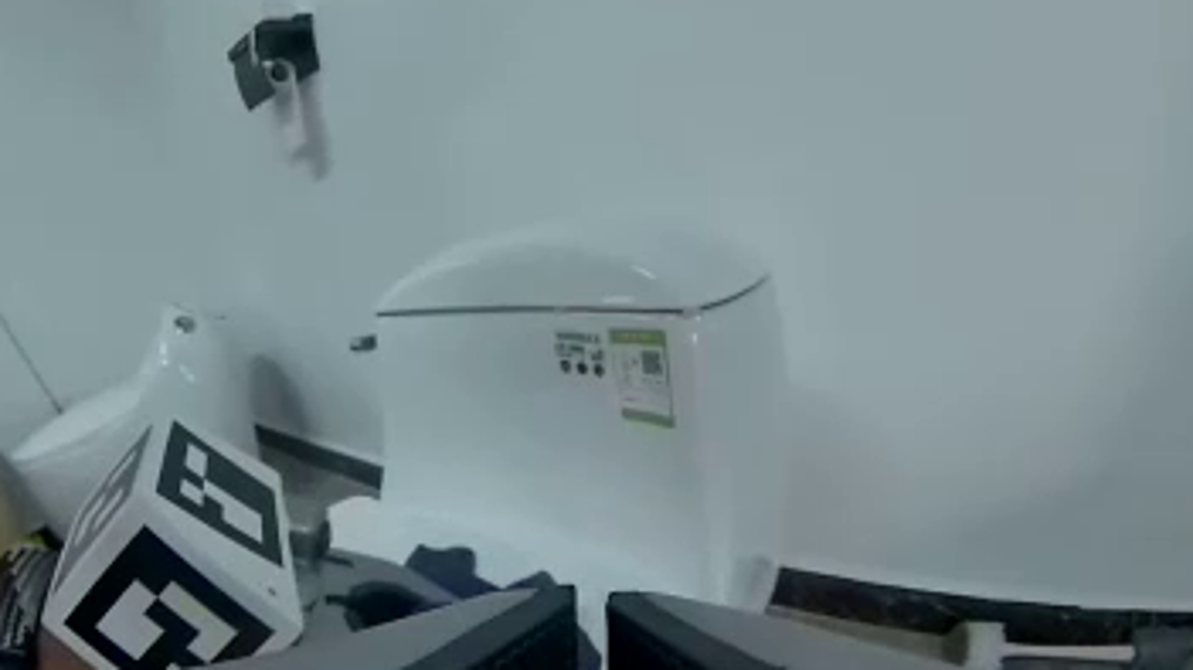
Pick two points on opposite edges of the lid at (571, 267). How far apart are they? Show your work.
Actual size: about 6.5 cm
Edge pixels: (571, 226), (572, 311)
Size in pixels = sqrt((572 - 571)^2 + (311 - 226)^2) = 85 px
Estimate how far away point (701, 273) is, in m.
0.345
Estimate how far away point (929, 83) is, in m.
0.424
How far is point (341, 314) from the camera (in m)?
1.076
